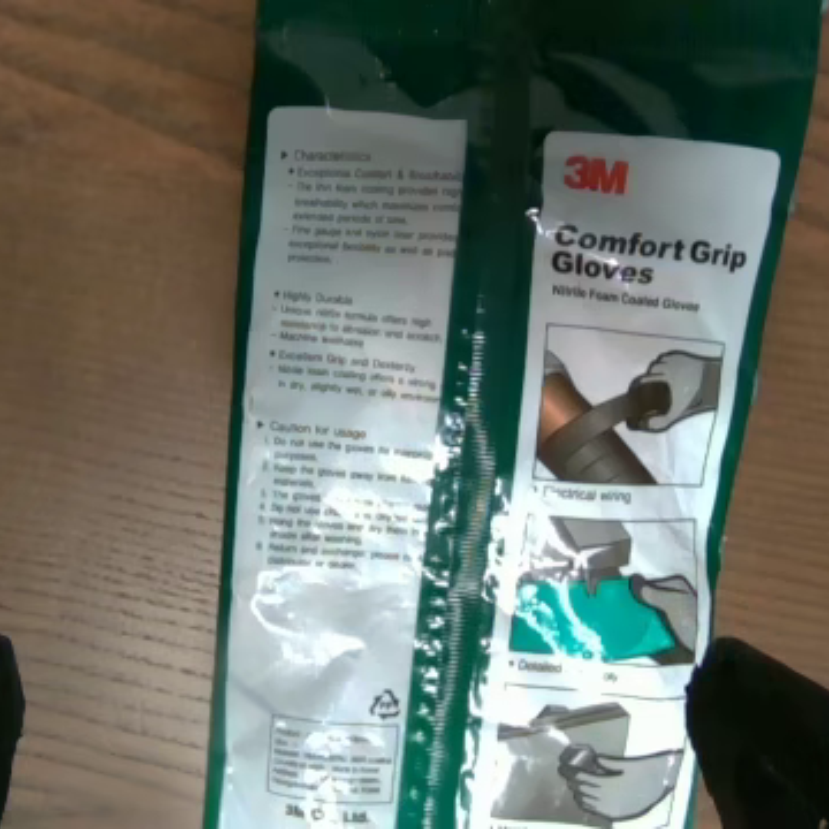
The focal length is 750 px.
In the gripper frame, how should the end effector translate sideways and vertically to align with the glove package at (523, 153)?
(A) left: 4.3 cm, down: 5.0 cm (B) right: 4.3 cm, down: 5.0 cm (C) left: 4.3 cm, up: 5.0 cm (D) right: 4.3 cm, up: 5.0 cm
(D) right: 4.3 cm, up: 5.0 cm
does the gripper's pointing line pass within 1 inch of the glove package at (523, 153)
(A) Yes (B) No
(B) No
